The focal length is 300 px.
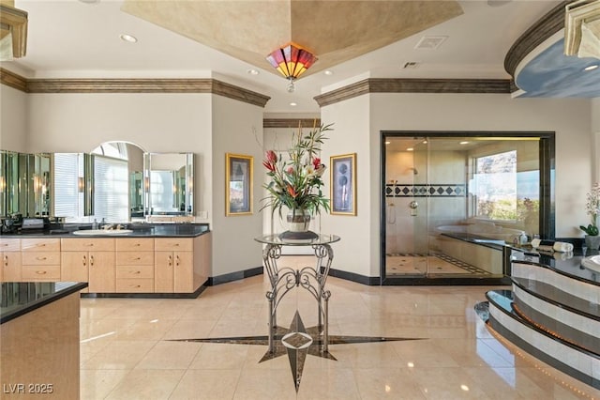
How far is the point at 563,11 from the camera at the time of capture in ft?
9.62

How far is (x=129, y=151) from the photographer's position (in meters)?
4.71

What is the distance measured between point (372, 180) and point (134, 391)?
3.95 meters

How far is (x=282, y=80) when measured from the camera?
500 centimetres

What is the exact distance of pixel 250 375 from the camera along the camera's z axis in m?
2.41

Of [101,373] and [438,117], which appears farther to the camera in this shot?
[438,117]

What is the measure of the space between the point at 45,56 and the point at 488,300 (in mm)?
6794

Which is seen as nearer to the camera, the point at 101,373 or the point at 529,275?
the point at 101,373

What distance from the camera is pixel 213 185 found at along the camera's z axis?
479 centimetres

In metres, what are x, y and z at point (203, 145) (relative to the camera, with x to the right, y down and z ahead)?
(-1.54, -0.88, 4.77)

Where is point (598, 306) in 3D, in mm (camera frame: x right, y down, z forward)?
(2714, 967, 2697)

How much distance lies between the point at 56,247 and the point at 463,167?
6.63 m

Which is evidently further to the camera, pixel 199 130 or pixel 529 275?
pixel 199 130

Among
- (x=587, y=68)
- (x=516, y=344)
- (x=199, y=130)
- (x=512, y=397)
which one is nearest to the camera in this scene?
(x=512, y=397)

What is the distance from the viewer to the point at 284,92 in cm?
561

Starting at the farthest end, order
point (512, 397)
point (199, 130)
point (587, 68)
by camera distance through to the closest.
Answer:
point (199, 130), point (587, 68), point (512, 397)

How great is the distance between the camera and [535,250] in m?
4.31

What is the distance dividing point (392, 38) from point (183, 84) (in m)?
3.18

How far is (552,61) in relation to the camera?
3.37 metres

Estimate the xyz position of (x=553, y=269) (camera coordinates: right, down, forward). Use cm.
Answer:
(278, 77, 326)

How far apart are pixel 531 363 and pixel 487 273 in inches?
106

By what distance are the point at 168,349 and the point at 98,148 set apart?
3486mm

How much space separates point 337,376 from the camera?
2.40 metres
